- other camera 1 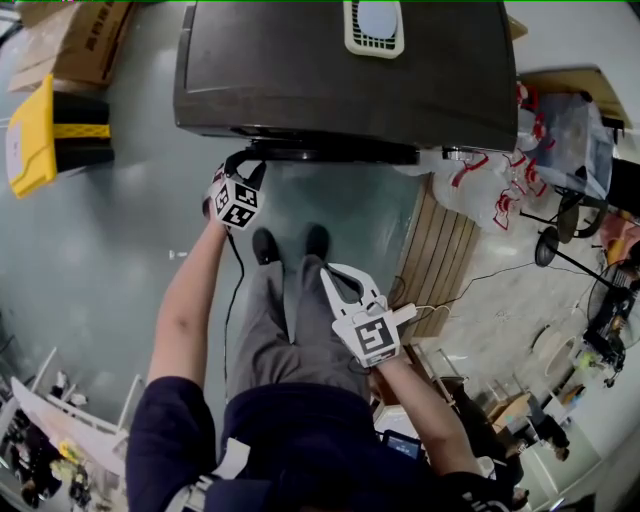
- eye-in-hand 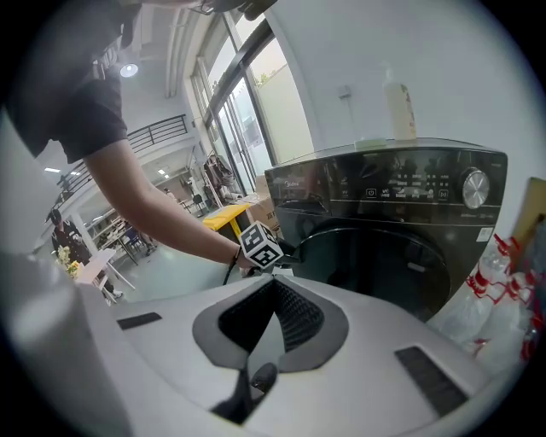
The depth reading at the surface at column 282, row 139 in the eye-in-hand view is 1.68 metres.
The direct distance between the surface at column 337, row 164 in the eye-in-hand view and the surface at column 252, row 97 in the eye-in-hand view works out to 2.16 metres.
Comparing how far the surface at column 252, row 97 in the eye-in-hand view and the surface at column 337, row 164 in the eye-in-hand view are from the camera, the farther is the surface at column 252, row 97 in the eye-in-hand view.
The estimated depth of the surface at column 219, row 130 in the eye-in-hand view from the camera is 2.75 metres.
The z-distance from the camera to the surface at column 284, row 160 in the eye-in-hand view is 1.88 metres.
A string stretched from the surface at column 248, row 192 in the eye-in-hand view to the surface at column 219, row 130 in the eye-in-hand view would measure 1.77 metres.
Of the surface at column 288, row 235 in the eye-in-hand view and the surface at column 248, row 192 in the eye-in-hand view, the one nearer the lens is the surface at column 288, row 235 in the eye-in-hand view.
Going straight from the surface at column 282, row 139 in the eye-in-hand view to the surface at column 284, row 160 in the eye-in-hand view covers 0.32 metres.
